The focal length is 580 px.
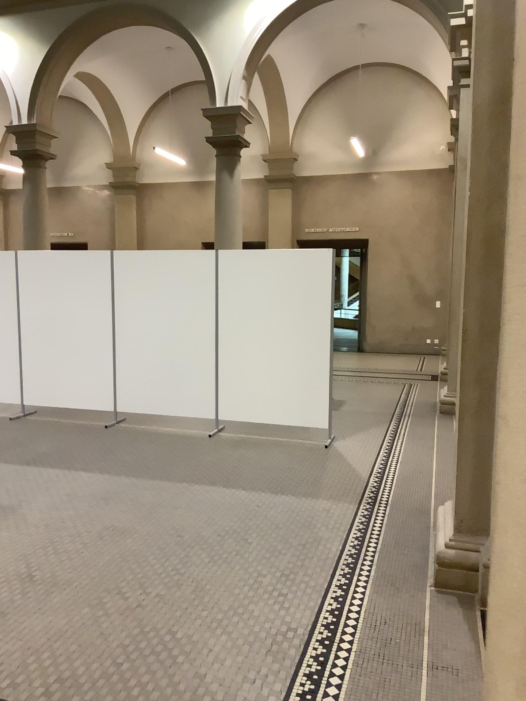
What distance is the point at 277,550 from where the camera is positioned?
11.3 feet

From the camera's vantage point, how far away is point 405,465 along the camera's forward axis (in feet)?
16.0

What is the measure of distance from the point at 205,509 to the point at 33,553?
1.15 metres

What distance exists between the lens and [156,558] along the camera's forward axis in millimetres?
3311

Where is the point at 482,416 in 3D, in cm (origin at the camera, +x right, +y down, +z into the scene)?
(117, 39, 312)

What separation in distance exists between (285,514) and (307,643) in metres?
1.39

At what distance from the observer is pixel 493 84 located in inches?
118

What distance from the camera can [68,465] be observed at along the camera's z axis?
477 centimetres

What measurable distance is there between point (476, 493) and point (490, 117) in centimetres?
192

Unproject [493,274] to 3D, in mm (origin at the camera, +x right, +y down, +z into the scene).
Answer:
(1224, -365, 3096)

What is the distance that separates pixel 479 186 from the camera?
10.1ft

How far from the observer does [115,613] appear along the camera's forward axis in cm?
277

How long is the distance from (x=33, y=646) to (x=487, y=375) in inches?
100

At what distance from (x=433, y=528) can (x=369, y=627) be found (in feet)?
3.24

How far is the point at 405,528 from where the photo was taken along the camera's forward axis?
12.4 feet

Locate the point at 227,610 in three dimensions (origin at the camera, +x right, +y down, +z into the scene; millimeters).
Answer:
(-166, 1288, 2811)

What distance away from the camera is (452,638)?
103 inches
